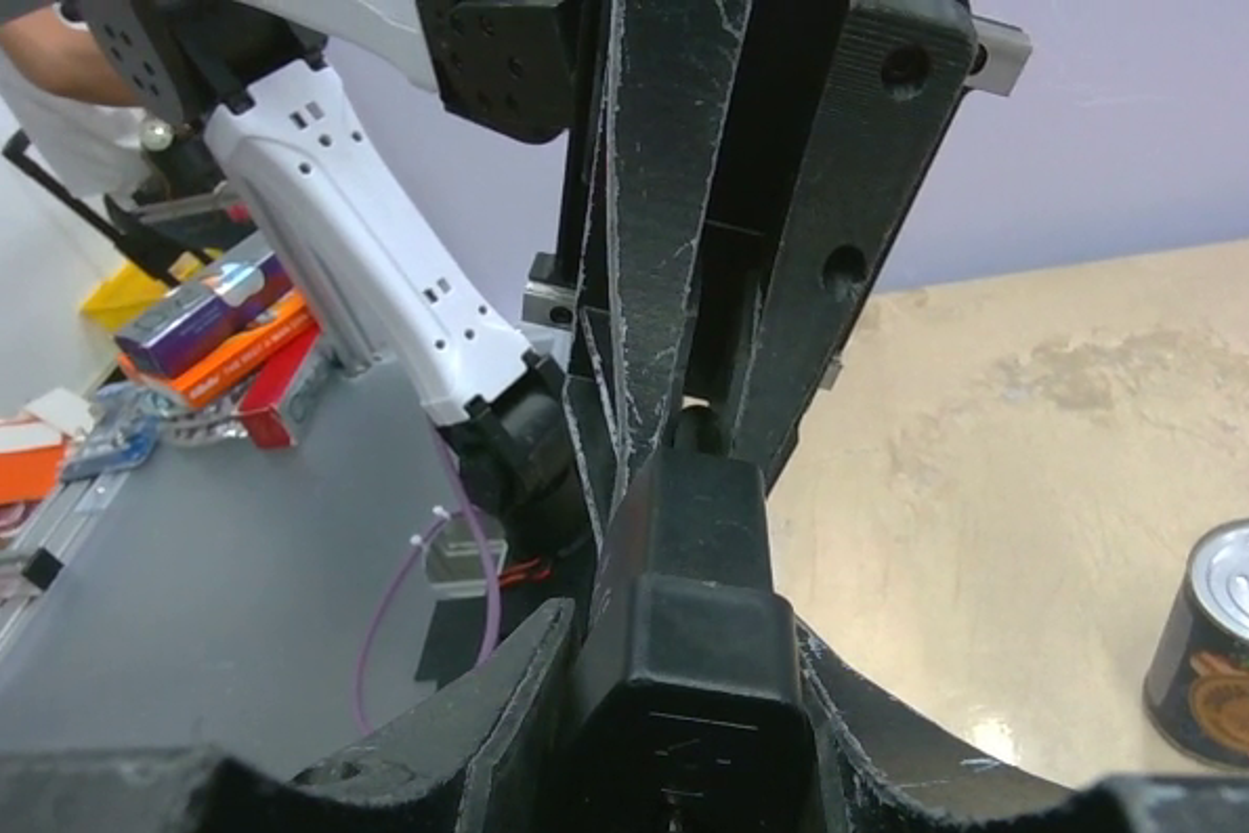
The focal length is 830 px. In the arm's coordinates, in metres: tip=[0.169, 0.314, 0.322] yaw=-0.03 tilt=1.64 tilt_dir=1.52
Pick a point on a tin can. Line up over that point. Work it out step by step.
Tin can: pixel (1239, 672)
Going straight down, the gripper lands: below the image
Gap right in the image ≈ 0.197 m
Gap up in the image ≈ 0.104 m
Image right, in the arm's axes = (cos(yaw), sin(yaw)) = (cos(-0.03), sin(-0.03)) = (1.000, -0.030)
Image up, in the arm's axes = (-sin(yaw), cos(yaw)) = (0.030, 1.000)
Move = gap right · image right + gap up · image up = 0.197 · (1.000, -0.030) + 0.104 · (0.030, 1.000) = (0.200, 0.098) m
New position = tip + move = (0.169, 0.314) + (0.200, 0.098) = (0.369, 0.412) m
Distance to move = √(0.200² + 0.098²) = 0.223 m
Already lined up (within 0.02 m)? 0.223 ≥ 0.02, so no
